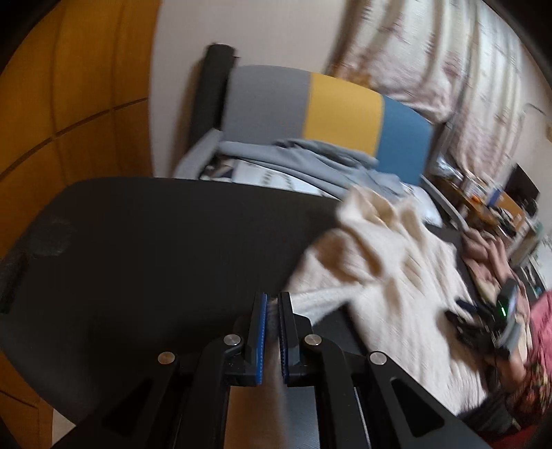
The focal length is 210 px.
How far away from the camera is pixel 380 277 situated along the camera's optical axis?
0.901 ft

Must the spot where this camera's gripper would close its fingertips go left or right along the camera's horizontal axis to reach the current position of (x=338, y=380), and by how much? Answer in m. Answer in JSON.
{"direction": "right", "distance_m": 0.022}

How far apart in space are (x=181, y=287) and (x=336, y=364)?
0.293m

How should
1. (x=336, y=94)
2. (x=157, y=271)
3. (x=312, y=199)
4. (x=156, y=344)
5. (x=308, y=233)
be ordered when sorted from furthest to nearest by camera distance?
(x=336, y=94) > (x=312, y=199) > (x=308, y=233) > (x=157, y=271) > (x=156, y=344)

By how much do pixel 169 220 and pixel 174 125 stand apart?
109.1cm

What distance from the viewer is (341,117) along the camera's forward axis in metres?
0.872

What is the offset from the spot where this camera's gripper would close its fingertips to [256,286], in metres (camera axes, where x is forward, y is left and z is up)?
(0.202, 0.024, -0.039)

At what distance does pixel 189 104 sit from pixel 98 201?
0.965m

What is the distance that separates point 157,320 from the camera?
25.8 centimetres

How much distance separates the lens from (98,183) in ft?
1.558

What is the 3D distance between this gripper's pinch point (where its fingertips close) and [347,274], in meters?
0.184

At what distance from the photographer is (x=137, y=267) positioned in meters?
0.313

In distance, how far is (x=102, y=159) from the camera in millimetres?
715

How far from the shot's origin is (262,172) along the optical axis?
778 millimetres

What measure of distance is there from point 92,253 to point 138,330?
202 mm

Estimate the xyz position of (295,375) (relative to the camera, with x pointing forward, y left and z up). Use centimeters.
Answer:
(6.5, -0.9, -4.8)

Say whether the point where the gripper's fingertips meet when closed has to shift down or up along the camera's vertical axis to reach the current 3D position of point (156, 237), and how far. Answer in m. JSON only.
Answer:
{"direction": "up", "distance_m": 0.041}

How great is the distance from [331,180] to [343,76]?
2.271 feet

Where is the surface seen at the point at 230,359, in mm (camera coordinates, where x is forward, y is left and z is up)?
(71, 15, -45)

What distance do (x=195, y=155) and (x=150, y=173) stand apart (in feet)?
2.733

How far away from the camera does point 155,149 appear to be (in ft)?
4.049

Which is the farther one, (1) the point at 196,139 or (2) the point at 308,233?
(1) the point at 196,139

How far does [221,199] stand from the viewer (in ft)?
1.593

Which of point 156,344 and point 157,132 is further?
point 157,132

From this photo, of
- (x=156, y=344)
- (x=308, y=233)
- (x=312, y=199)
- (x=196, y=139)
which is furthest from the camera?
(x=196, y=139)

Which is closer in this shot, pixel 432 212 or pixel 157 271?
pixel 157 271

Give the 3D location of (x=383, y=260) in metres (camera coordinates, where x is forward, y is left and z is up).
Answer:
(0.275, -0.161, -0.029)
